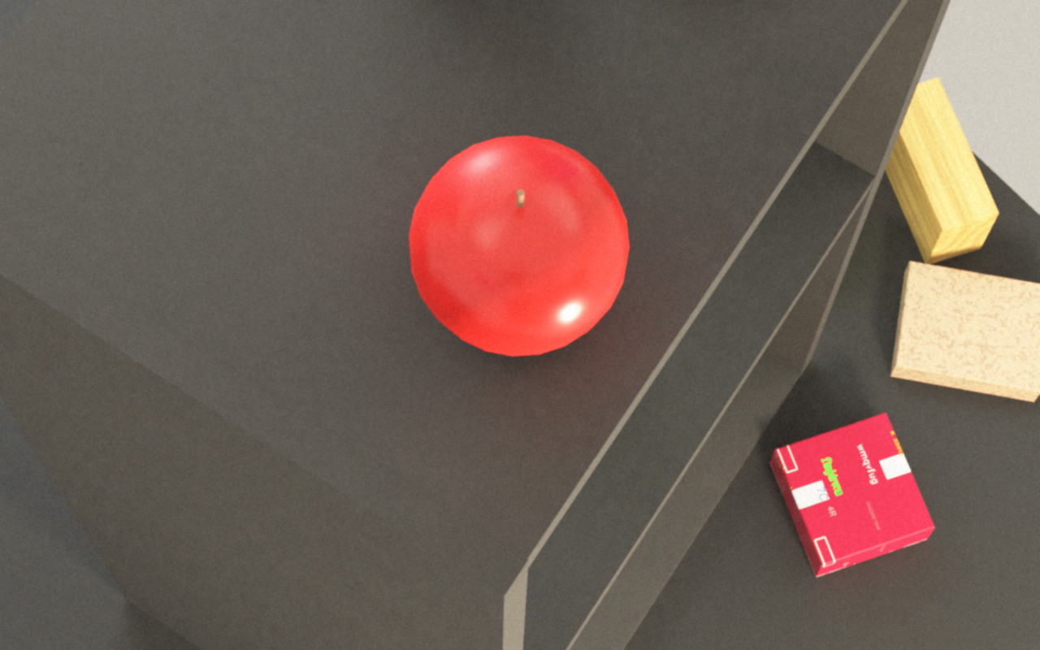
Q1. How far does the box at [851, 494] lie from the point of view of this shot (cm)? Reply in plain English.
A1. The estimated depth of the box at [851, 494] from the camera is 141 centimetres.

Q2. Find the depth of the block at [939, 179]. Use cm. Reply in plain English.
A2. The depth of the block at [939, 179] is 145 centimetres.

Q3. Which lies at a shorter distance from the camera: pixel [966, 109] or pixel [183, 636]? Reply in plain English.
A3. Of pixel [966, 109] and pixel [183, 636], the one in front from the camera's view is pixel [183, 636].

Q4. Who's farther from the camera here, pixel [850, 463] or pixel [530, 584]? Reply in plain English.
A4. Depth comparison of pixel [850, 463] and pixel [530, 584]: the farther is pixel [850, 463].

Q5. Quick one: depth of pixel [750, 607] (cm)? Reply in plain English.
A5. Pixel [750, 607] has a depth from the camera of 141 centimetres.

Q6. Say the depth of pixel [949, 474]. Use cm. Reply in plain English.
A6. The range from the camera to pixel [949, 474] is 145 centimetres.

